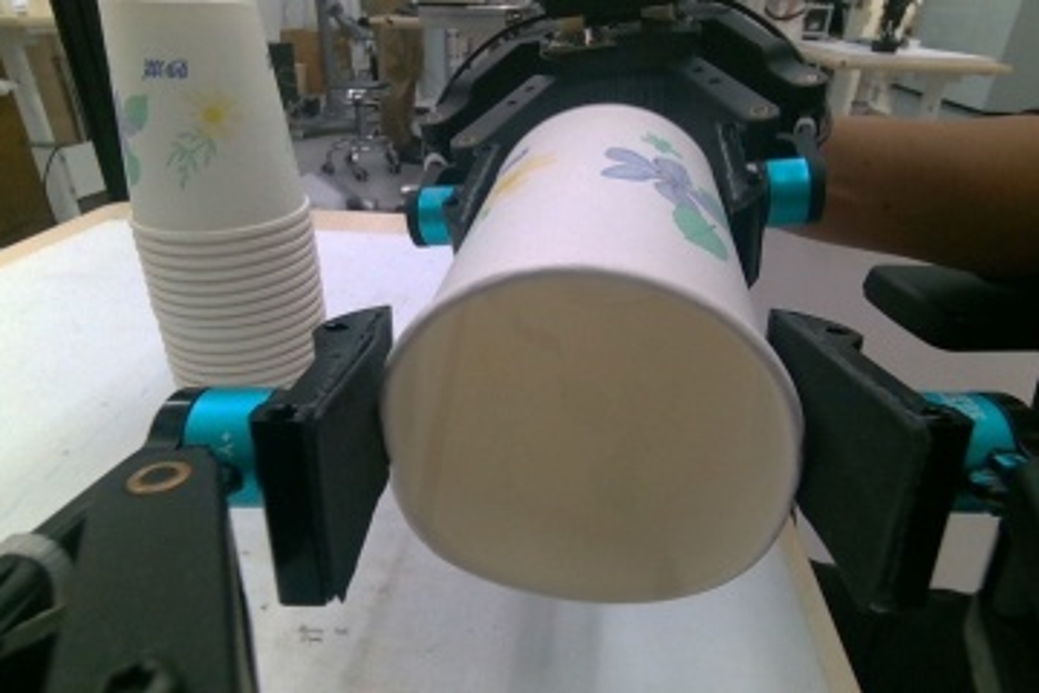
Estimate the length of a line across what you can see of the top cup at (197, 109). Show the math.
Physical size ≈ 5.7 cm
Endpoints: (120, 122), (277, 97)
Apparent size = √((277 - 120)² + (122 - 97)²) = 159 px
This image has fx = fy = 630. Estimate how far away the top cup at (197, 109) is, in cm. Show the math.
Distance from the camera = focal length × physical size / apparent size = 630 × 5.7 / 159 = 22.6 cm
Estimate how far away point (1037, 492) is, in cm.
6.4
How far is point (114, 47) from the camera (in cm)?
22.1
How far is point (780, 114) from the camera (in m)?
0.165
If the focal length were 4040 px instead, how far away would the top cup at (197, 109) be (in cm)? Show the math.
Distance from the camera = focal length × physical size / apparent size = 4040 × 5.7 / 159 = 144.8 cm
